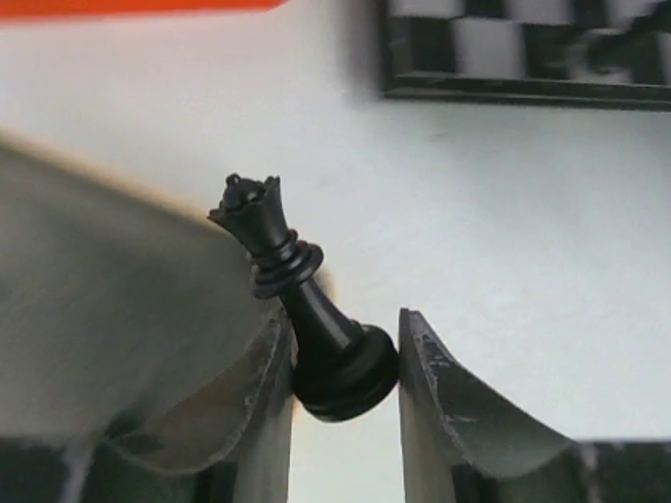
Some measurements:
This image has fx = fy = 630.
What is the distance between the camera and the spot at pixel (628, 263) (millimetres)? 369 mm.
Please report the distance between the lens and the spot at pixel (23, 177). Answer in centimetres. 29.0 cm.
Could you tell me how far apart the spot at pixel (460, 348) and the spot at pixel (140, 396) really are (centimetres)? 16.3 cm.
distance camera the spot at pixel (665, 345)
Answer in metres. 0.366 m.
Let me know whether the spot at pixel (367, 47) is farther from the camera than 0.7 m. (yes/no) No.
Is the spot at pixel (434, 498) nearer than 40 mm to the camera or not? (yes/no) No.
